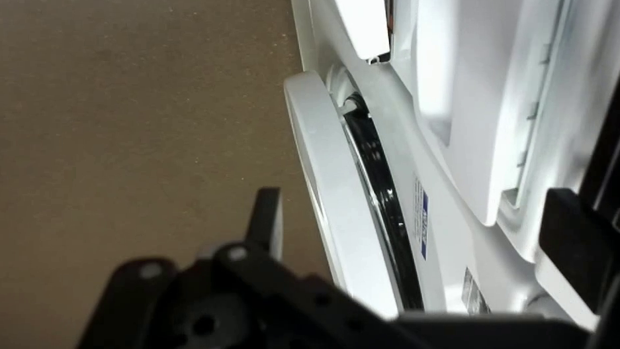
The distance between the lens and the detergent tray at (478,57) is 178 millimetres.
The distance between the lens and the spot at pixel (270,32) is 1041 millimetres.
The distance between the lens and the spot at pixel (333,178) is 439 millimetres.
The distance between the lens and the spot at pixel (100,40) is 983 millimetres.
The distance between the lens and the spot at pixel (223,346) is 120 millimetres.
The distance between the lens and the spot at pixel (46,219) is 1240 millimetres.
